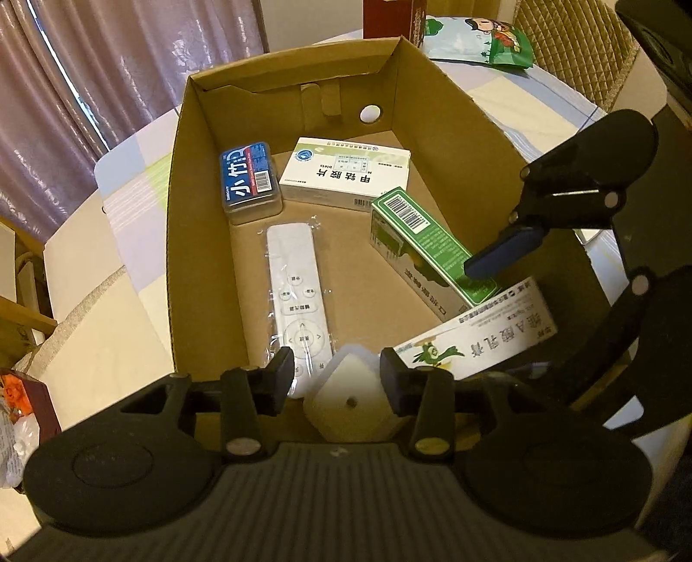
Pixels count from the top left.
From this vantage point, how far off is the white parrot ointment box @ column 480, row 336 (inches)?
Approximately 7.2 inches
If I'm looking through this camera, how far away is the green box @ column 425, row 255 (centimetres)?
Approximately 22.0 centimetres
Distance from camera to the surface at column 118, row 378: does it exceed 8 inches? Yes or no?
Yes
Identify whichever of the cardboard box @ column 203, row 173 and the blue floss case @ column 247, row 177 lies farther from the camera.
The blue floss case
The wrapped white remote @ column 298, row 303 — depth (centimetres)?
Approximately 24.8 centimetres
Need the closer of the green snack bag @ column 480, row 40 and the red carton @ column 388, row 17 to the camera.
The red carton
